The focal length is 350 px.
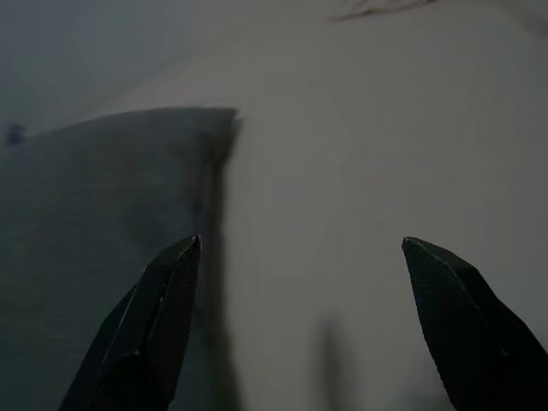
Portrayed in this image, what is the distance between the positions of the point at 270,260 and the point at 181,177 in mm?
101

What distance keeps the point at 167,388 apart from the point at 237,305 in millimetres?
134

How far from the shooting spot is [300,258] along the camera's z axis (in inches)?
8.50

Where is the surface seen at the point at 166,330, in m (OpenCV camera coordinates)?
(-0.024, 0.029, 0.077)

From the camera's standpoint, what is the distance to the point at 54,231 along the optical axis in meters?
0.209

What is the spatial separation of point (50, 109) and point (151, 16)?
34.4cm

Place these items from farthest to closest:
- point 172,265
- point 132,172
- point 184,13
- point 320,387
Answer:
point 184,13 > point 132,172 > point 320,387 > point 172,265

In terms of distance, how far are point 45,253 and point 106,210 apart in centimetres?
4.2

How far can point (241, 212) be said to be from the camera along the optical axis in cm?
25.5

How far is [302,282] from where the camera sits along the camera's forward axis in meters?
0.204

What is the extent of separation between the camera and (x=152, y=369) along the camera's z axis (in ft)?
0.225

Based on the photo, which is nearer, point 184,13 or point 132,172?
point 132,172

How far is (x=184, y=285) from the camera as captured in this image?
92 mm

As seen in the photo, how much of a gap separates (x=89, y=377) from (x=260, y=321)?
14.0cm

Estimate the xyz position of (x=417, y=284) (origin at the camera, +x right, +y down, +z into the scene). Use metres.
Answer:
(0.042, 0.024, 0.101)

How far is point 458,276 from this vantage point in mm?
81

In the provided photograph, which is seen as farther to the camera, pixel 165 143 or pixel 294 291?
pixel 165 143

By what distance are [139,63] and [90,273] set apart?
2.614 feet

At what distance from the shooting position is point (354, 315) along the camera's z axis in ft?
0.590

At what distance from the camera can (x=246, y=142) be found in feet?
1.054

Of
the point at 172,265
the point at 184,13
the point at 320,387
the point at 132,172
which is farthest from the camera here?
the point at 184,13

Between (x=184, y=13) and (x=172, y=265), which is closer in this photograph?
(x=172, y=265)

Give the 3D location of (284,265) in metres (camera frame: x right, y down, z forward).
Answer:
(0.006, 0.039, 0.216)
